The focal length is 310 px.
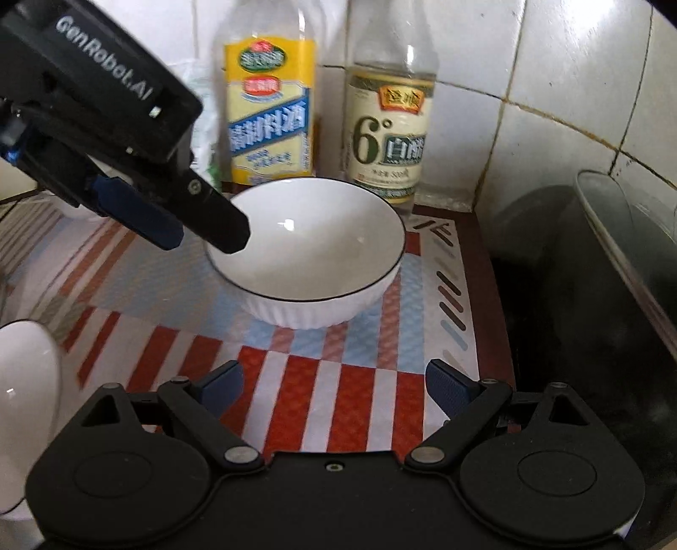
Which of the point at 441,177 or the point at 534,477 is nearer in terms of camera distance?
the point at 534,477

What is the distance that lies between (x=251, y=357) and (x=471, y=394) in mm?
130

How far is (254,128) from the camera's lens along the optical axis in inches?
8.44

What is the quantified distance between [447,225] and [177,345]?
0.823 ft

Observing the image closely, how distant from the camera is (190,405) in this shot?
0.074 meters

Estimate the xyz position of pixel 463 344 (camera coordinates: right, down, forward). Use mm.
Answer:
(85, 33, 193)

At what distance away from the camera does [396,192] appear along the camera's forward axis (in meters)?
0.235

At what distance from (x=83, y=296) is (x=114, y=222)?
0.107 m

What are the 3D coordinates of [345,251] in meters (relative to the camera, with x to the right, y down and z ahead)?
(0.008, -0.028, 0.206)

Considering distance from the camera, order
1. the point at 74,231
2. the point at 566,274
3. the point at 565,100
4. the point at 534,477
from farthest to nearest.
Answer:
the point at 74,231 > the point at 565,100 > the point at 566,274 > the point at 534,477

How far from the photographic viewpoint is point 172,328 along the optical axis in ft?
0.625

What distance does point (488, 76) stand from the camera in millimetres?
199

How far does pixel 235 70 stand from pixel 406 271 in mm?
203

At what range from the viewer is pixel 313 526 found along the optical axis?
0.132ft

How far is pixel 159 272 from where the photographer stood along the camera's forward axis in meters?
0.225

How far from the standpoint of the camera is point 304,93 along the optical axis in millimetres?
192

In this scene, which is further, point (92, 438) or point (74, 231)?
point (74, 231)

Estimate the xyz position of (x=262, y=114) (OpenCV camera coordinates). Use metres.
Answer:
(-0.054, -0.134, 0.205)

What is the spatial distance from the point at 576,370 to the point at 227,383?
0.184 metres

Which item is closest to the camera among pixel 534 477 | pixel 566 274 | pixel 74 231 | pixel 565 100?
pixel 534 477

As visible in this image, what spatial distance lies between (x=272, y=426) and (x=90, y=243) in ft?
0.874

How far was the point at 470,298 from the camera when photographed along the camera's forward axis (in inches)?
8.71

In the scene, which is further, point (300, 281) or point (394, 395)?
point (300, 281)
